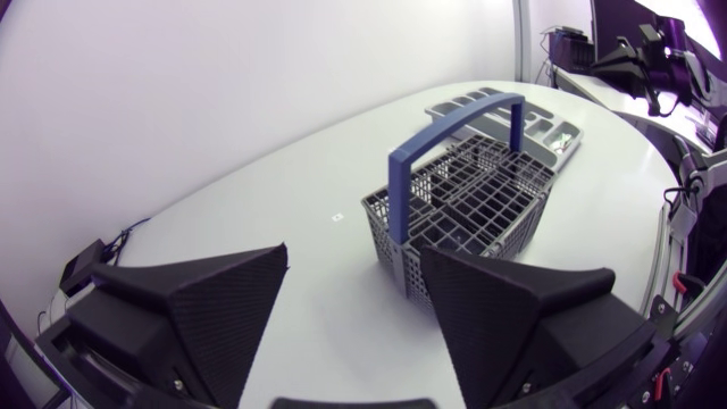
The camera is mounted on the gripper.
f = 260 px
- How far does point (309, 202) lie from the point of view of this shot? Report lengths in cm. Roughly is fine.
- About 51 cm.
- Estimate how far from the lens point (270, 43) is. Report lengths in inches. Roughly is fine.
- About 23 in.
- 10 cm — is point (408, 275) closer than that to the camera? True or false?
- False.
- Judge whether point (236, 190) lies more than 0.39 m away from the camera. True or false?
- True.
